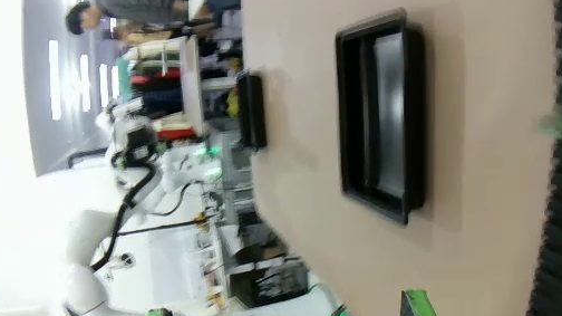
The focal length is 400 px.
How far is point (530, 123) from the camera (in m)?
0.24
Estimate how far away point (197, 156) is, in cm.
290.8
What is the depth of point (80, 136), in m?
5.41
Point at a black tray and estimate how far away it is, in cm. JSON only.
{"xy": [380, 50], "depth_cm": 40.1}
